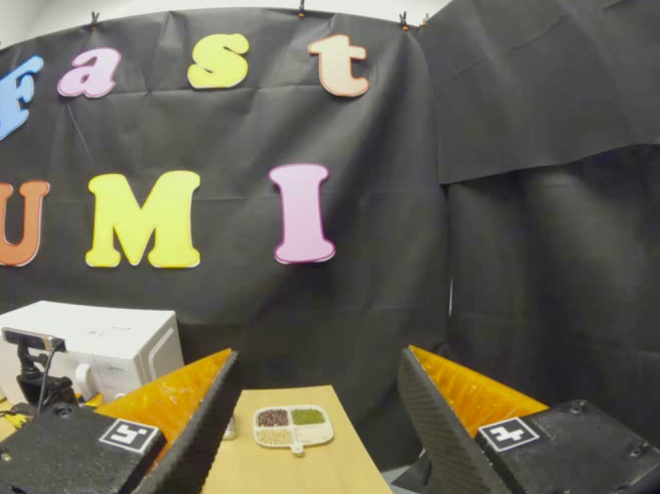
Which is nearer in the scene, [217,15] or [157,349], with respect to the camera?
[157,349]

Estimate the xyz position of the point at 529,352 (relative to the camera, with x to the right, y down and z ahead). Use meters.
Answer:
(0.488, 0.296, 0.642)

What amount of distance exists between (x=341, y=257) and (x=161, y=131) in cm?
65.6

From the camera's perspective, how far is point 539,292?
62.9 cm

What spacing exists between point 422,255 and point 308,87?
66.4cm

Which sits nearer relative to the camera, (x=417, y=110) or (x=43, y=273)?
(x=43, y=273)

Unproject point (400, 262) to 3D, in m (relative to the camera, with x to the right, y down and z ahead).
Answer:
(0.206, 0.051, 0.929)

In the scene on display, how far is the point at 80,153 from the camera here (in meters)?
0.701

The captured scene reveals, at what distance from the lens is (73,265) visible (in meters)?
0.706

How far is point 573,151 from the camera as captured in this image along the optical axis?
49.8 centimetres

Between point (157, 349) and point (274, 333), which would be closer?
point (157, 349)

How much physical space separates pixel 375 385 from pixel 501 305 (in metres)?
0.476

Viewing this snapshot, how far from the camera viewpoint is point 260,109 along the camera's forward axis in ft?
2.748

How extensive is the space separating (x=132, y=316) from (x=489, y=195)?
0.939 meters

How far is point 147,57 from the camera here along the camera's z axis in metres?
0.730

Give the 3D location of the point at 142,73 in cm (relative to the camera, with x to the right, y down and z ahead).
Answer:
(-56.9, -60.1, 73.6)

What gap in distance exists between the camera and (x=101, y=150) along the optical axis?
0.723m

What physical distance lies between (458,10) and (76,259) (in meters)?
1.443

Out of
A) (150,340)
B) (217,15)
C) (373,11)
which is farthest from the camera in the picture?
(373,11)

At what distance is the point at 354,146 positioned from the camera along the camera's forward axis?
2.867 feet

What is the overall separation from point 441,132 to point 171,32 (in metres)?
0.956

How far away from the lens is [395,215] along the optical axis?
92.4 cm

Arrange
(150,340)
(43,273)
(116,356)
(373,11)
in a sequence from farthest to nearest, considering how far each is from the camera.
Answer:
(373,11), (43,273), (150,340), (116,356)
